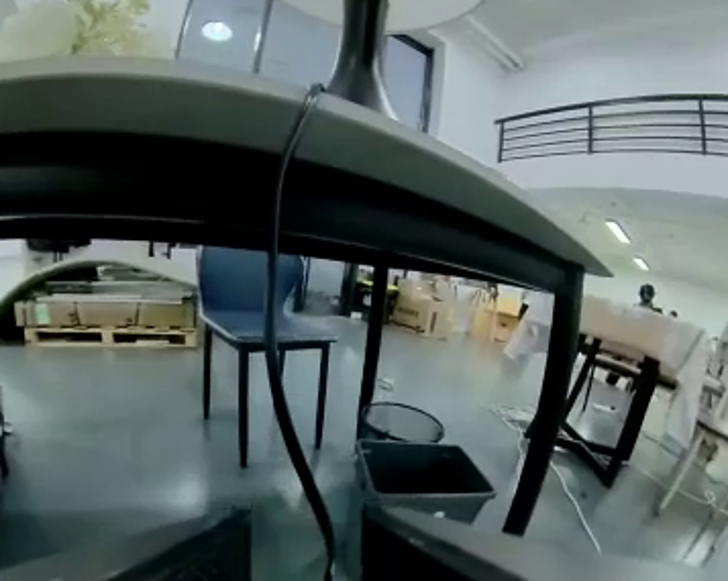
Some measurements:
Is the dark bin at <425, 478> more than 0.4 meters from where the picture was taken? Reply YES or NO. YES.
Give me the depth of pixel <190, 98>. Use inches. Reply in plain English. Pixel <190, 98> appears at a camera distance of 4.9 inches.
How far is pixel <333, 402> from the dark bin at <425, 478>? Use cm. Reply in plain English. As the crow flies, pixel <333, 402> to the dark bin at <425, 478> is 83.1 centimeters.
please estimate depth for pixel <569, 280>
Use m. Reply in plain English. From where the picture was taken, pixel <569, 280> is about 0.448 meters away.
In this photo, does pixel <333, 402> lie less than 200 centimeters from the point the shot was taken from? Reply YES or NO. YES.
